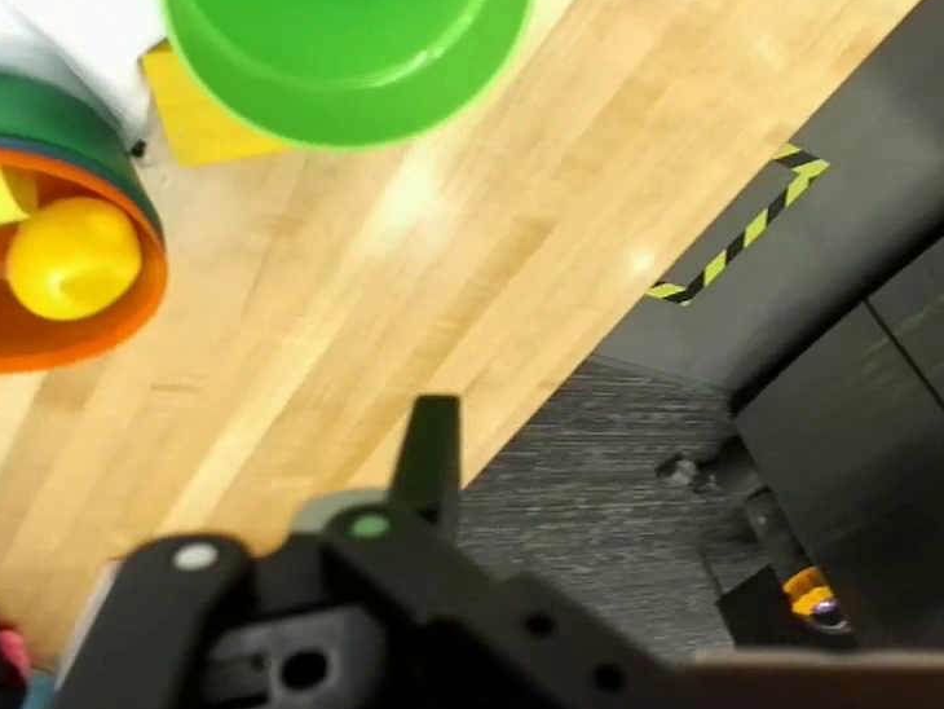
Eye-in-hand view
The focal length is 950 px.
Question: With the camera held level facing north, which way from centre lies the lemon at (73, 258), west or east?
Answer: West.

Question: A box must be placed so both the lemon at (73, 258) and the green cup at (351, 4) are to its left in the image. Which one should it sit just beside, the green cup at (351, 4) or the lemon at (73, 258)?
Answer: The green cup.

